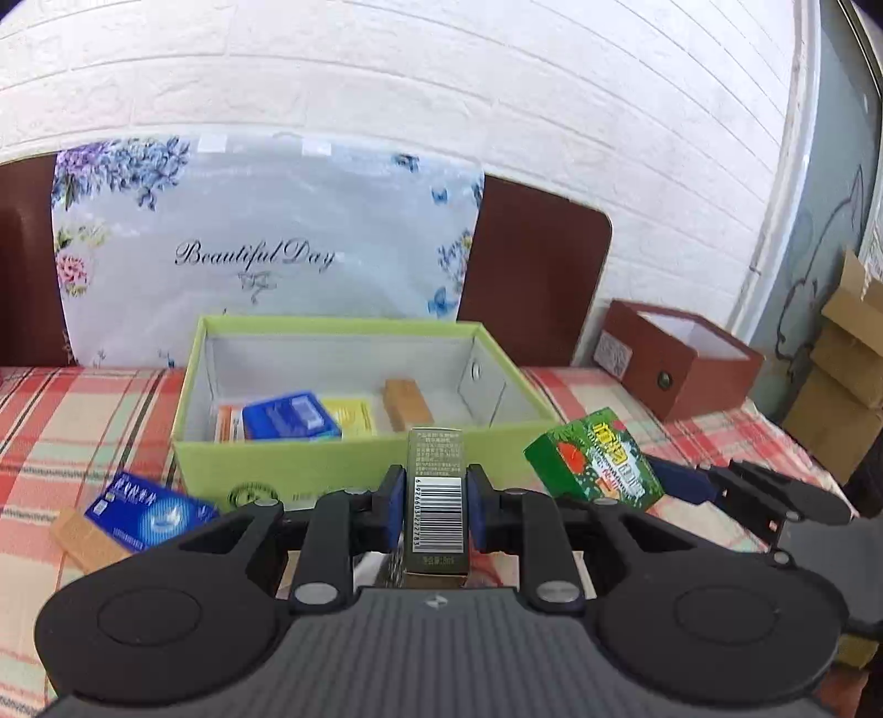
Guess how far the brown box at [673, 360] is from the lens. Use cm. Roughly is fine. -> 48 cm, roughly.
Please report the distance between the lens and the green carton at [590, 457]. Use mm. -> Its depth is about 183 mm.
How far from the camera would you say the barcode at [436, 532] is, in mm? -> 120 mm or so.
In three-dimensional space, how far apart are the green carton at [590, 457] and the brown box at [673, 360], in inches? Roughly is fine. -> About 15 in.
